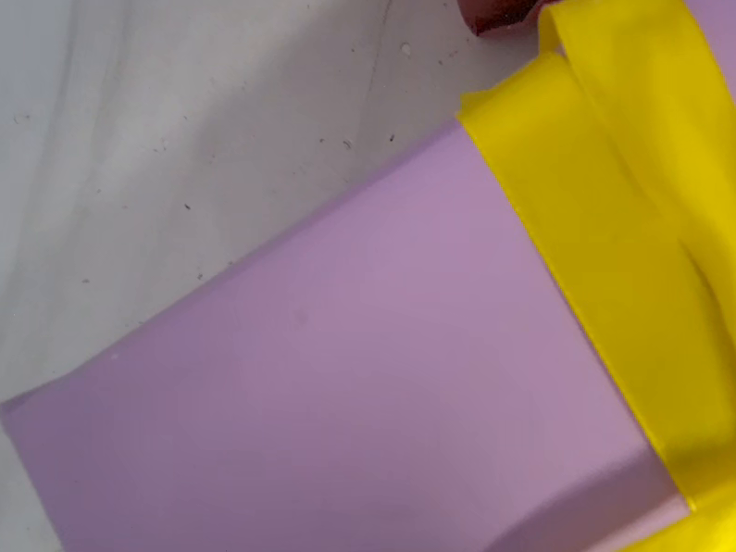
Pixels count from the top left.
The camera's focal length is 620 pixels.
What's the depth of the point at (546,252) in this frame?
A. 5.1 centimetres B. 17.7 centimetres C. 33.0 centimetres D. 9.5 centimetres
-> D. 9.5 centimetres
Which is at less depth: the point at (216,57) or the point at (541,518)?
A. the point at (541,518) B. the point at (216,57)
-> A. the point at (541,518)
Say the depth of the point at (476,249).
A. 9.8 centimetres B. 48.9 centimetres C. 16.8 centimetres D. 28.7 centimetres
-> A. 9.8 centimetres
